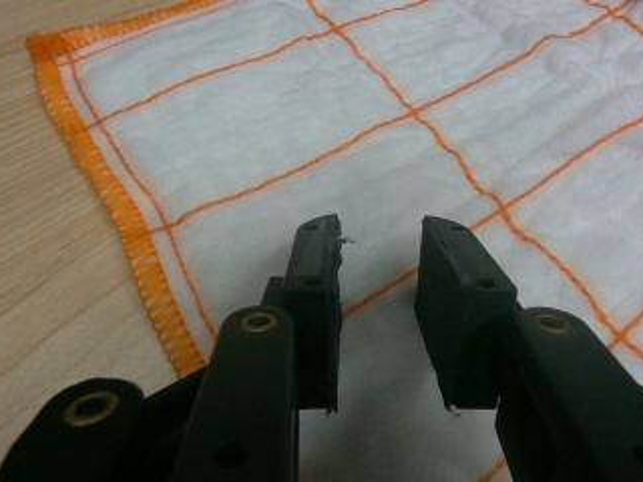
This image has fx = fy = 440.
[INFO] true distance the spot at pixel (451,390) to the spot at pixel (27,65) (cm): 16.9
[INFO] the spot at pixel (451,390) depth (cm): 7.7
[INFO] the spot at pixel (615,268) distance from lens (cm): 11.2
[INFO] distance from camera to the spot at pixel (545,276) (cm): 11.3
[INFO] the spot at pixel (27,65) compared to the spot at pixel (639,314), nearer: spot at pixel (639,314)
